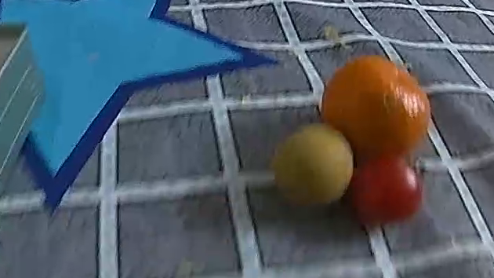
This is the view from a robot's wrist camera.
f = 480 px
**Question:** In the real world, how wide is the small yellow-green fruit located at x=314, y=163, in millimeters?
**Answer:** 25mm

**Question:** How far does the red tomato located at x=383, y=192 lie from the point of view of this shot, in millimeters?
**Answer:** 141mm

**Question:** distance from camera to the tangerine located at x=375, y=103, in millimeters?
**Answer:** 147mm

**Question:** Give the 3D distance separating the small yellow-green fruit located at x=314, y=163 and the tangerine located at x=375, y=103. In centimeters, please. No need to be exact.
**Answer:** 3cm

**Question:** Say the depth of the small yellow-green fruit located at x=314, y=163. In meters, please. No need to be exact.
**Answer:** 0.14m

